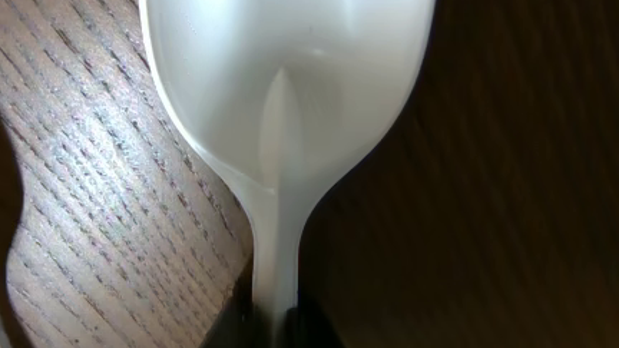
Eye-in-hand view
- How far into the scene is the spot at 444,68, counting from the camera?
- 7.3 cm from the camera.
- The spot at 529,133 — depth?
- It's 7.9 cm away.
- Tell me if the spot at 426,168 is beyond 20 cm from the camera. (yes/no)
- no
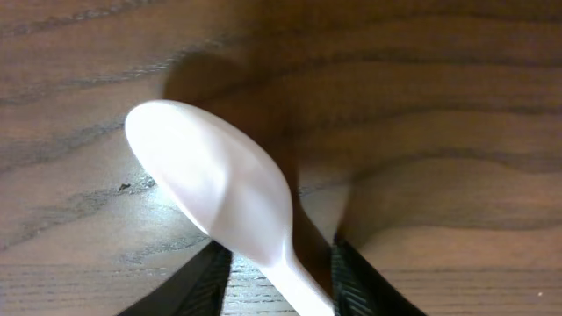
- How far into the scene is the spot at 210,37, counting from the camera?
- 6.7 cm from the camera.
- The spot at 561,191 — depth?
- It's 8.2 cm away.
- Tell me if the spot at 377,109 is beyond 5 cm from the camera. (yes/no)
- yes
